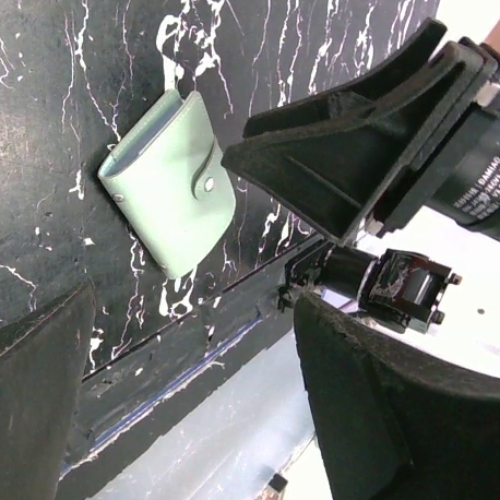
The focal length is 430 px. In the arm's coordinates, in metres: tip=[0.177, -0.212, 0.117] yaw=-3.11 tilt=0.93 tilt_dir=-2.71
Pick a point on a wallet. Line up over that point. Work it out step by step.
Wallet: pixel (173, 188)
Going straight down, the gripper lands at: (26, 209)
Error right in the picture ≈ 0.083 m
Error up in the picture ≈ -0.014 m (measured in the arm's xy plane; from this camera angle, the point appears above the landing spot)
Picture right, in the arm's axes = (cos(yaw), sin(yaw)) = (cos(-3.11), sin(-3.11)) = (-1.000, -0.032)
Picture up, in the arm's axes = (-sin(yaw), cos(yaw)) = (0.032, -1.000)
Move = error right × picture right + error up × picture up = 0.083 × (-1.000, -0.032) + (-0.014) × (0.032, -1.000) = (-0.083, 0.011) m
New position = tip + move = (0.177, -0.212) + (-0.083, 0.011) = (0.094, -0.201) m
Distance to move = √((-0.083)² + 0.011²) = 0.084 m
Lined up before the move (within 0.02 m)? 0.084 ≥ 0.02, so no
